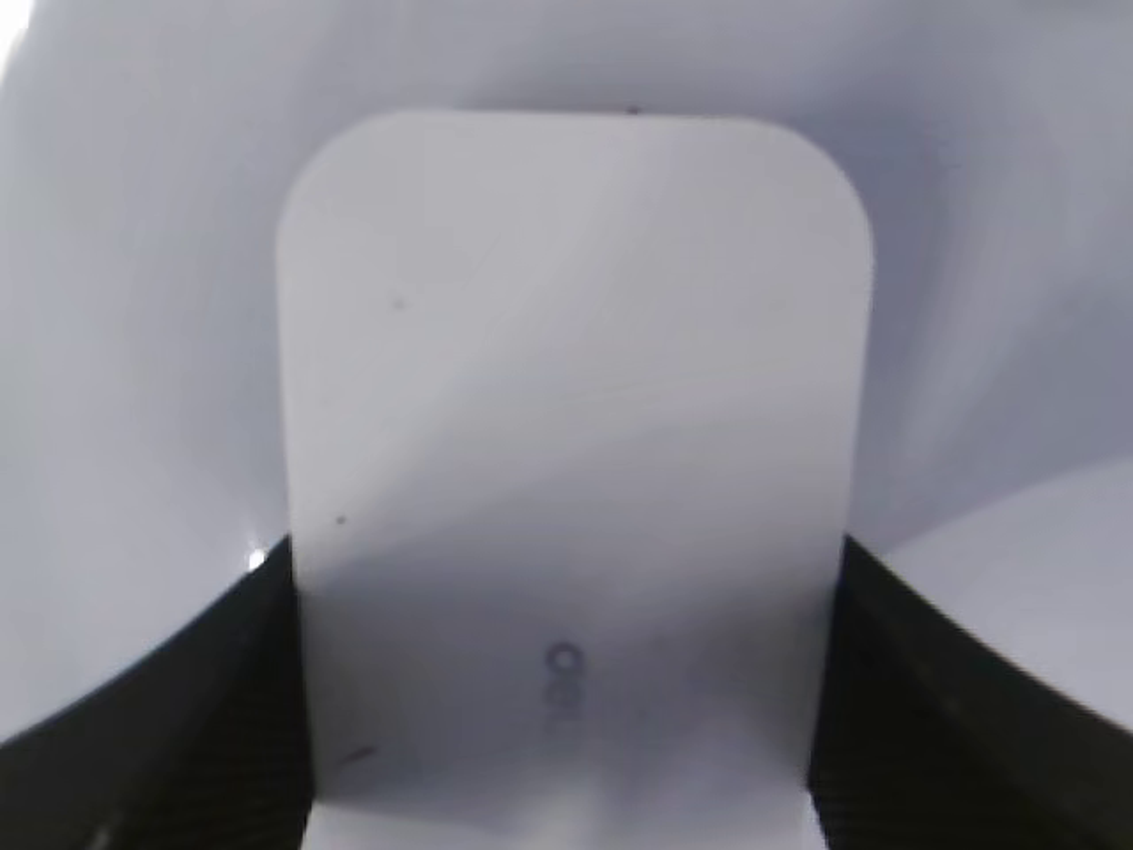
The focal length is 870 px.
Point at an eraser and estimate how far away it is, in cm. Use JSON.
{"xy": [567, 392], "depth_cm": 9.1}
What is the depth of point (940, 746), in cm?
7.4
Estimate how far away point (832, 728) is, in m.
0.10
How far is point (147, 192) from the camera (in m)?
0.10
